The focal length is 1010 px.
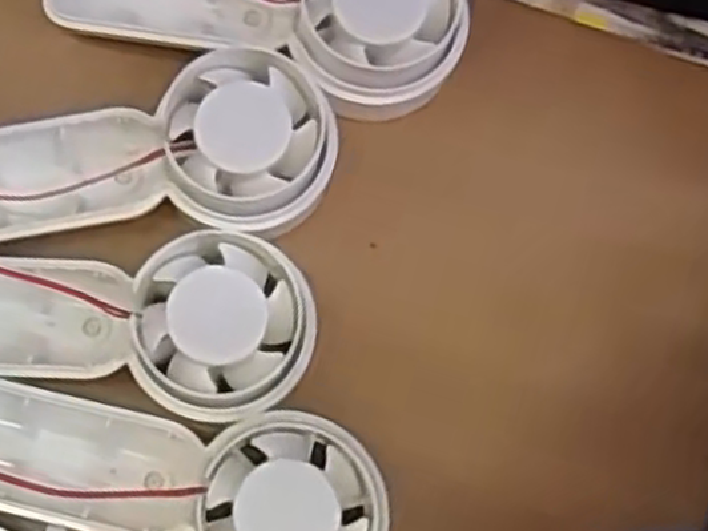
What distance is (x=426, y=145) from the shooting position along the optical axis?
28.2 centimetres

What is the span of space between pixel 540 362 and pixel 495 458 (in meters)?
0.028

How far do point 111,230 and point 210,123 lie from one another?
0.128 ft

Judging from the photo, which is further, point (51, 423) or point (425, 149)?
point (425, 149)

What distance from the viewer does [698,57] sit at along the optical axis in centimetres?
29.9

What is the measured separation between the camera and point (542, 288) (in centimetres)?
27.8

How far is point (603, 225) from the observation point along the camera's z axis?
28.3cm

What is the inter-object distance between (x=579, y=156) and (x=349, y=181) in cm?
6.4

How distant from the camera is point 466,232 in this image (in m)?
0.280

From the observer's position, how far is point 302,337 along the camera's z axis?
24.8cm

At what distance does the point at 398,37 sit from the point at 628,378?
105 mm

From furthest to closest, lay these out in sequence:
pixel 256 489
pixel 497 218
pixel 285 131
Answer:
pixel 497 218 → pixel 285 131 → pixel 256 489

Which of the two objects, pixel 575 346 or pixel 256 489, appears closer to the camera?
pixel 256 489

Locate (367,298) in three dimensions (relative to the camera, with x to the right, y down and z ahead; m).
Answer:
(0.003, 0.009, 0.271)

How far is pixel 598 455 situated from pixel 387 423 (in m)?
0.053

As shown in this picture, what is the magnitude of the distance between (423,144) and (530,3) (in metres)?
0.054

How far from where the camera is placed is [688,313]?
276 mm

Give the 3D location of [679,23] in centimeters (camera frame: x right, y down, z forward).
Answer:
(9.1, -6.9, 30.1)

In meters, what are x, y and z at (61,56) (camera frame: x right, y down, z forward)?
(-0.082, -0.059, 0.275)

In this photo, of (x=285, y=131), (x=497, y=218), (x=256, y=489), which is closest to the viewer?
(x=256, y=489)

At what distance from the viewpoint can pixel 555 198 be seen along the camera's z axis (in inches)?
11.19

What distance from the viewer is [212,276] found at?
24.1 centimetres
